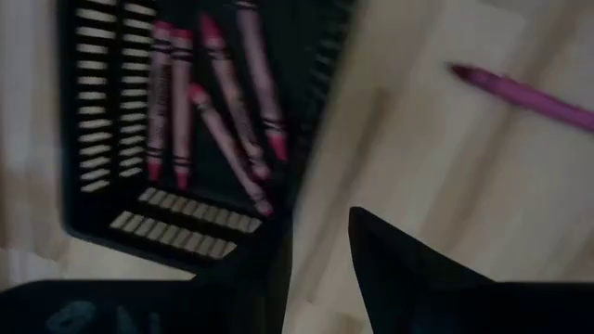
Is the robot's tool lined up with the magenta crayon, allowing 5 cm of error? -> no
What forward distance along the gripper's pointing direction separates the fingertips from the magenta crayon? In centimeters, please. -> 5.7
